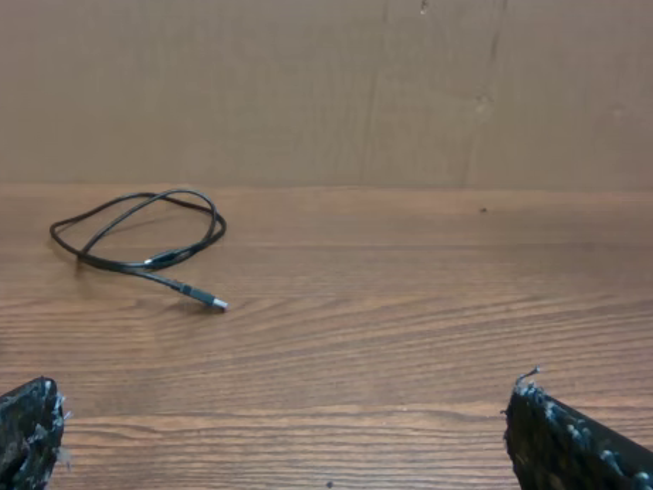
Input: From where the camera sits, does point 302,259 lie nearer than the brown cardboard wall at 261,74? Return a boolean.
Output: True
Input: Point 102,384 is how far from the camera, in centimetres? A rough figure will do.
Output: 30
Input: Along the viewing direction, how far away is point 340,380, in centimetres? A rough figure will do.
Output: 33
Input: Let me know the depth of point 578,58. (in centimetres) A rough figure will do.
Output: 60
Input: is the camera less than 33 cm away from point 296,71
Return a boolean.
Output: False
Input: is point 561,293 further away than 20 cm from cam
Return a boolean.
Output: True
